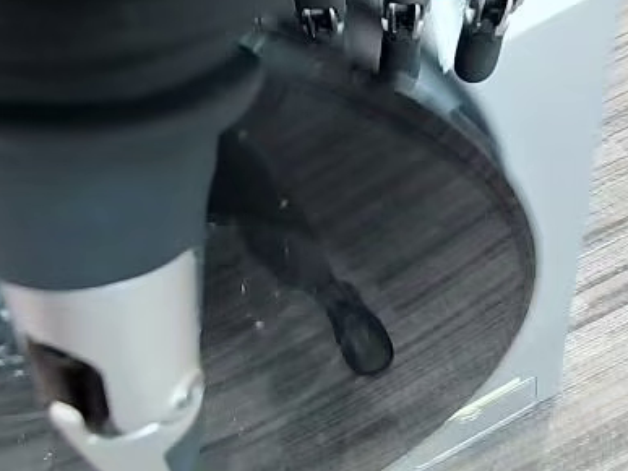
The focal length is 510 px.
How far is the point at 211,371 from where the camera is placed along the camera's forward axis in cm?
23.5

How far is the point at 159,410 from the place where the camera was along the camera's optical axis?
0.302 ft

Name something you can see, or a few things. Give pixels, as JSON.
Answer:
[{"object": "washer door", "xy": [270, 335]}]

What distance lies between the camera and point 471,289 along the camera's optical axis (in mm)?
242

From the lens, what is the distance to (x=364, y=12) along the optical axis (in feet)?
0.555

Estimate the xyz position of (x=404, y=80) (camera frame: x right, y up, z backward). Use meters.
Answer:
(0.030, 0.051, -0.164)

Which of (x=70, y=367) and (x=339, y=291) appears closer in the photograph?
(x=70, y=367)

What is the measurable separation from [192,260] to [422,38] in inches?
4.94

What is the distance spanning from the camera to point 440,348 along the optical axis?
269mm

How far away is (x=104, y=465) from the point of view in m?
0.099

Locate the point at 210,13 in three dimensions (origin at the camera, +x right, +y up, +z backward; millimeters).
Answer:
(-11, 24, -55)

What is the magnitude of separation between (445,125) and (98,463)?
5.29 inches

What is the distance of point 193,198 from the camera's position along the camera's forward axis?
7.3cm

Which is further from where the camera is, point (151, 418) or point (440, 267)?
point (440, 267)

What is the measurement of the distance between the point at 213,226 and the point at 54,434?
126mm

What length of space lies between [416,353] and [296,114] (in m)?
0.162

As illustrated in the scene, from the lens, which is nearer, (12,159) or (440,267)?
(12,159)

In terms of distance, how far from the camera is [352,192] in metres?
0.183
